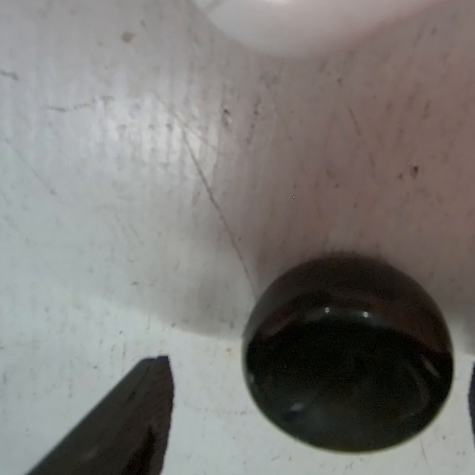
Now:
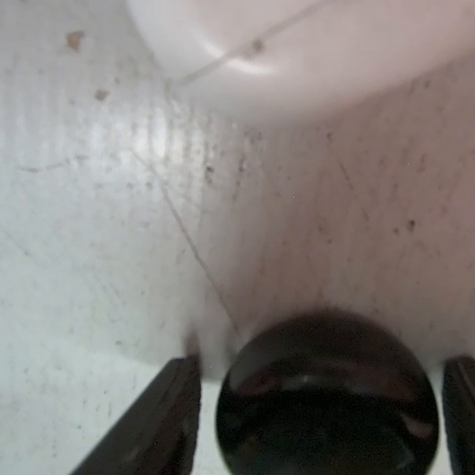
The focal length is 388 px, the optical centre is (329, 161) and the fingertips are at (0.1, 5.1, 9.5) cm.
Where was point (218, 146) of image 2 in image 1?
[235, 89]
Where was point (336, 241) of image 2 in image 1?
[343, 185]
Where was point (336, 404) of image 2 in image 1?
[357, 336]
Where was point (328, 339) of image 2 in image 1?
[348, 274]
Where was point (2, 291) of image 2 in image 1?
[27, 229]
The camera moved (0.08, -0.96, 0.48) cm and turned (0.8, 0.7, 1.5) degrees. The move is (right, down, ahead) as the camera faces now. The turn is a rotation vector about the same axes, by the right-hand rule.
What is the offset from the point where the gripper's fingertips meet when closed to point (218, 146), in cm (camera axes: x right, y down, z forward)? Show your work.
Match in image 1: (235, 89)
Lens distortion: small, but non-square pixels can throw off triangulation
Depth by eye: about 7.6 cm
Right of the camera = (x - centre x) * depth / focal length = (218 - 329) * 7.6 / 388 = -2.2 cm
Down from the camera = (y - centre y) * depth / focal length = (146 - 161) * 7.6 / 388 = -0.3 cm
From the fingertips = (right, down, depth) - fingertips = (-2.2, -0.3, 7.6) - (0.1, 5.1, 9.5) = (-2.3, -5.4, -1.9) cm
Between the fingers? no
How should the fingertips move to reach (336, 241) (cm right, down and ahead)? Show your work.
Match in image 1: (343, 185)
Lens distortion: small, but non-square pixels can throw off triangulation
Depth by eye: about 8.2 cm
Right of the camera = (x - centre x) * depth / focal length = (336 - 329) * 8.2 / 388 = 0.1 cm
Down from the camera = (y - centre y) * depth / focal length = (241 - 161) * 8.2 / 388 = 1.7 cm
From the fingertips = (right, down, depth) - fingertips = (0.1, 1.7, 8.2) - (0.1, 5.1, 9.5) = (0.0, -3.4, -1.3) cm
Between the fingers? no
